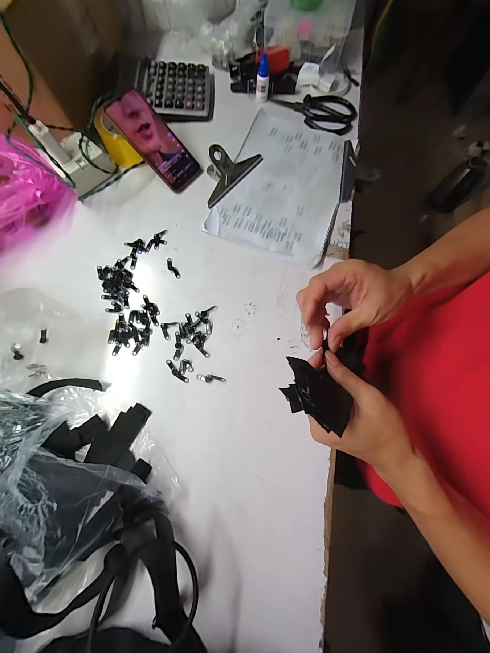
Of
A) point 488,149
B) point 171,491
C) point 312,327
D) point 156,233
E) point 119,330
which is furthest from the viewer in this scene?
point 488,149

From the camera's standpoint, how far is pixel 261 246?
1.409ft

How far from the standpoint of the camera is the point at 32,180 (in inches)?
15.97

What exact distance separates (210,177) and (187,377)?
38.4 cm

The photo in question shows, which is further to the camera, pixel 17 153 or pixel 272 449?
pixel 17 153

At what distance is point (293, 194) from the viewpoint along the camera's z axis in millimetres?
467

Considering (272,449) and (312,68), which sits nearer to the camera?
(272,449)

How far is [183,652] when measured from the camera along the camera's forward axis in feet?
0.81

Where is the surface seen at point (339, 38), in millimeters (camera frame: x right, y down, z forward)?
(199, -605, 537)

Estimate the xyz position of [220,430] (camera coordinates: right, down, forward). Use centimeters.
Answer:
(-3.4, 14.7, 34.5)

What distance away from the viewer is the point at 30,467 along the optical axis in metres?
0.24

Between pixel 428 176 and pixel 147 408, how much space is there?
2167 millimetres

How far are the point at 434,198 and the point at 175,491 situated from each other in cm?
178.3

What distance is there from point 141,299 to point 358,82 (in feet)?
2.21

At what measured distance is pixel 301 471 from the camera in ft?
1.08

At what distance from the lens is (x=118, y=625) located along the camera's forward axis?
0.28m

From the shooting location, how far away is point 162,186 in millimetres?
471

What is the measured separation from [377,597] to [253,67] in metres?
1.78

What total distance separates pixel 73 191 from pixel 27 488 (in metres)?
0.47

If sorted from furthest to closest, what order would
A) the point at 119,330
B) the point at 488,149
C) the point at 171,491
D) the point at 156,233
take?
1. the point at 488,149
2. the point at 156,233
3. the point at 119,330
4. the point at 171,491

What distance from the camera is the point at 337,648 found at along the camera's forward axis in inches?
34.94

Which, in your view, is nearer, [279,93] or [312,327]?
[312,327]

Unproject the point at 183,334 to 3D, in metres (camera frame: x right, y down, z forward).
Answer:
(-0.097, 0.015, 0.387)
